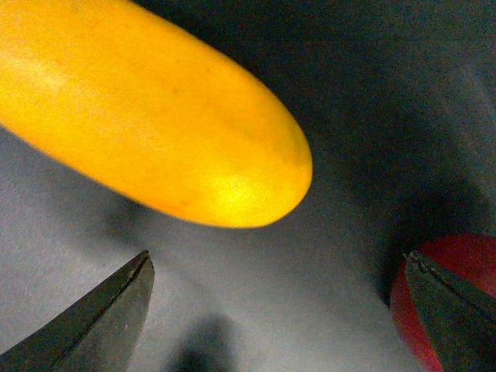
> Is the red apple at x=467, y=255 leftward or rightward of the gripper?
right
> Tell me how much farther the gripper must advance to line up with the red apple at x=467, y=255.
3.0 cm
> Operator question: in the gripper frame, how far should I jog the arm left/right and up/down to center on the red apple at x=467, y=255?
right: 9.1 cm; down: 2.5 cm
